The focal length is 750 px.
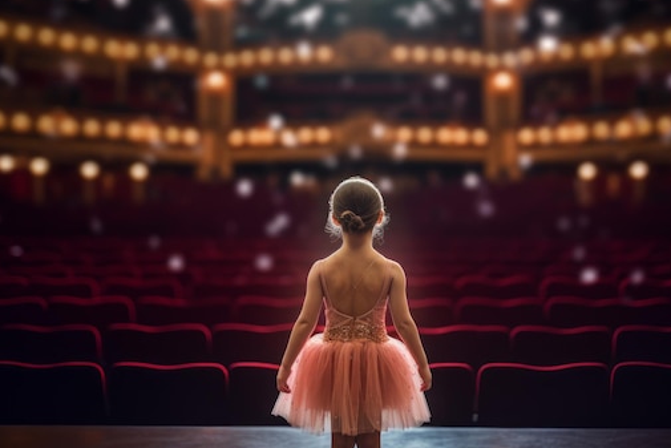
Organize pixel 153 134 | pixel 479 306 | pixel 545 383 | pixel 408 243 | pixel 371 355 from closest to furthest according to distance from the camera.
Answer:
pixel 371 355 < pixel 545 383 < pixel 479 306 < pixel 408 243 < pixel 153 134

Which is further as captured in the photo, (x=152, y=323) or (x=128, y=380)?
(x=152, y=323)

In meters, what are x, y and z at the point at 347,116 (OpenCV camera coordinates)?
(0.29, -2.60, 18.15)

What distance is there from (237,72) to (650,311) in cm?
1565

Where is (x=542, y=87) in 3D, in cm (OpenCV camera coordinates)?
(541, -357, 1941)

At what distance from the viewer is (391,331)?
13.8ft

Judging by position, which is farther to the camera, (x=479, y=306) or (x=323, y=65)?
(x=323, y=65)

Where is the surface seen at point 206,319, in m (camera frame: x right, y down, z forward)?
(-0.86, 0.64, 5.01)

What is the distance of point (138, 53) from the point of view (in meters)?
18.2

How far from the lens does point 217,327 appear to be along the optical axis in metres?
4.19

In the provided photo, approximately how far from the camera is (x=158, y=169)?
1844 cm

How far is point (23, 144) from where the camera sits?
607 inches

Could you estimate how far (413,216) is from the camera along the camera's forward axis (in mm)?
14108

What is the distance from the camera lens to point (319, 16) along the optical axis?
2003 cm

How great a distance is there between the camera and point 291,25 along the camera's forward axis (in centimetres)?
2000

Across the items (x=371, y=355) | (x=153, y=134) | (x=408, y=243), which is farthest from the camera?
(x=153, y=134)

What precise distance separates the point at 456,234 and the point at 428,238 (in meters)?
1.23

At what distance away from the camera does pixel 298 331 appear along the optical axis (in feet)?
7.48

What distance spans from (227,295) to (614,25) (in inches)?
602

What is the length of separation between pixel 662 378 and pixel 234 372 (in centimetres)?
192

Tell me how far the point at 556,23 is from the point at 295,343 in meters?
18.9

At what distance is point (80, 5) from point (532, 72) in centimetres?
1138
